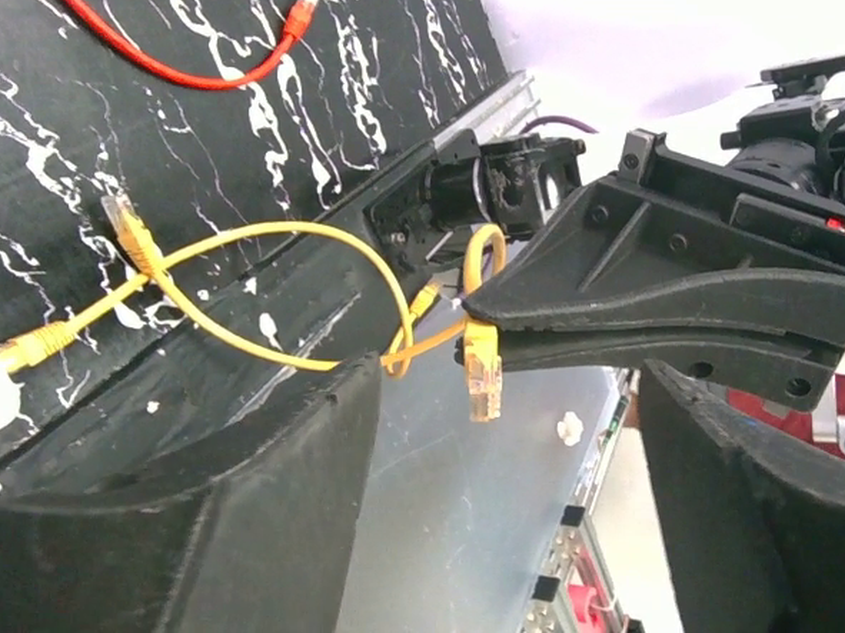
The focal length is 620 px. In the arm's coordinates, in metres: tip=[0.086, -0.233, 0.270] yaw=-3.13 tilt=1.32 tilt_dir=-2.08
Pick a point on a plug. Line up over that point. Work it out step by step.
Plug: pixel (482, 376)
Where the gripper would land: (2, 368)
Offset right in the image: about 0.018 m
Offset up in the image: about -0.001 m
Image right, in the arm's axes = (cos(yaw), sin(yaw)) = (cos(-3.13), sin(-3.13)) = (-1.000, -0.012)
Image up, in the arm's axes = (-sin(yaw), cos(yaw)) = (0.012, -1.000)
Move = offset right * image right + offset up * image up = 0.018 * (-1.000, -0.012) + (-0.001) * (0.012, -1.000) = (-0.018, 0.001) m
Target = tip + move = (0.086, -0.233) + (-0.018, 0.001) = (0.068, -0.232) m
Distance to move = sqrt((-0.018)^2 + 0.001^2) = 0.018 m
Lined up already (within 0.02 m)? 0.018 < 0.02, so yes
